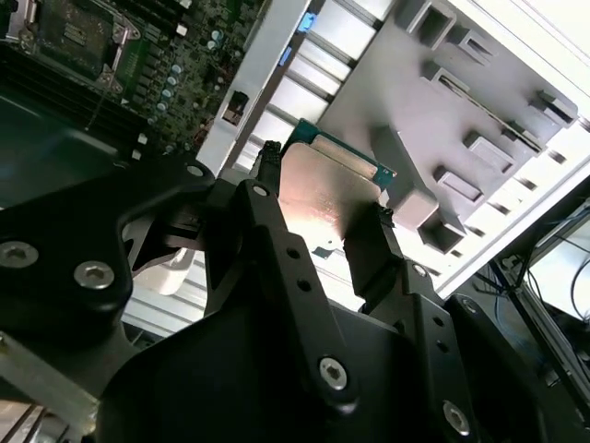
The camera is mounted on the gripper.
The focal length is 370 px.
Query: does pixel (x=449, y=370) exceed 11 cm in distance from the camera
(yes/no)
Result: no
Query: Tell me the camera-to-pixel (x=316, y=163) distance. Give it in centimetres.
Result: around 13.9 cm
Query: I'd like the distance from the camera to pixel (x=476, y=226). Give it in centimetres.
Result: around 45.6 cm
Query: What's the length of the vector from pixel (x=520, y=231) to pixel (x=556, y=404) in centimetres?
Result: around 43.5 cm
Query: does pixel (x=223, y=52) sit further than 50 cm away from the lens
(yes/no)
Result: no
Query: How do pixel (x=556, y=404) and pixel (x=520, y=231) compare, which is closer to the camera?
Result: pixel (x=556, y=404)
